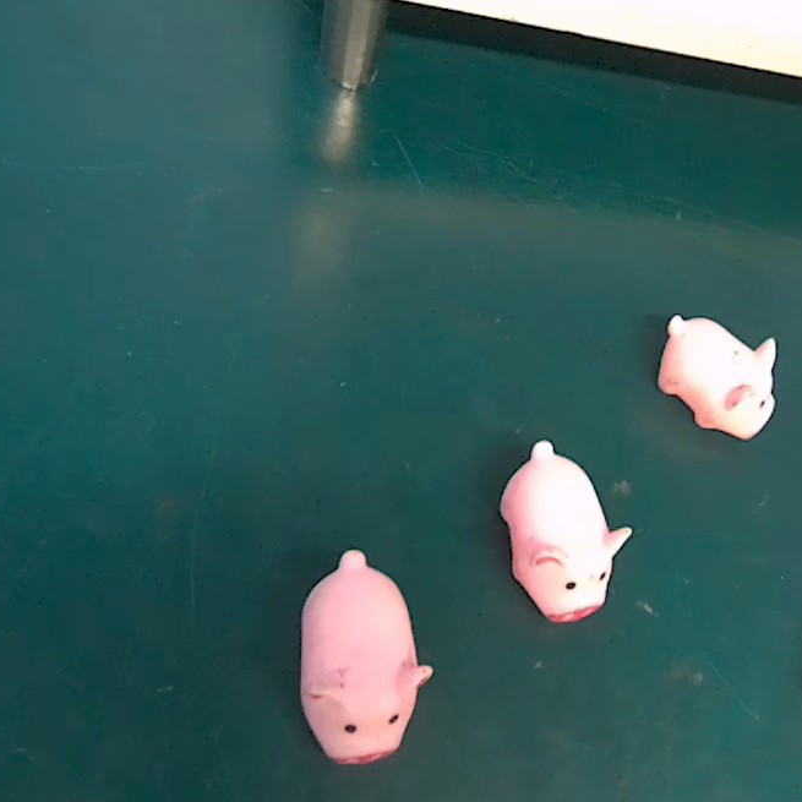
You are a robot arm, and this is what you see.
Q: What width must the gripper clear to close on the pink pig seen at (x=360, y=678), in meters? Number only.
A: 0.029
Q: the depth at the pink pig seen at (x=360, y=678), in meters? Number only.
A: 0.211
